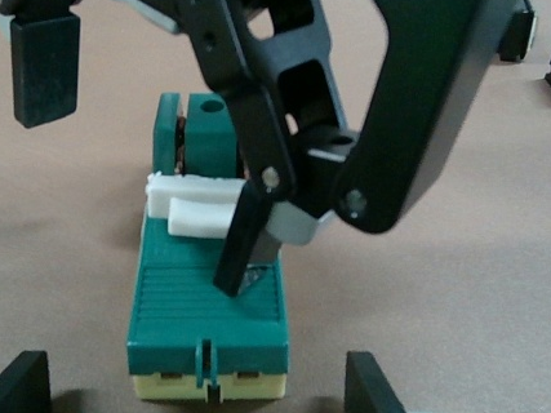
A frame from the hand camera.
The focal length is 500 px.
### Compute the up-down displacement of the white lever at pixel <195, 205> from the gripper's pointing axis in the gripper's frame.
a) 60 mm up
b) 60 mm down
a

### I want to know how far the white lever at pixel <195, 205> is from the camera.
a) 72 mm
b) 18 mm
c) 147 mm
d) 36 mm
c

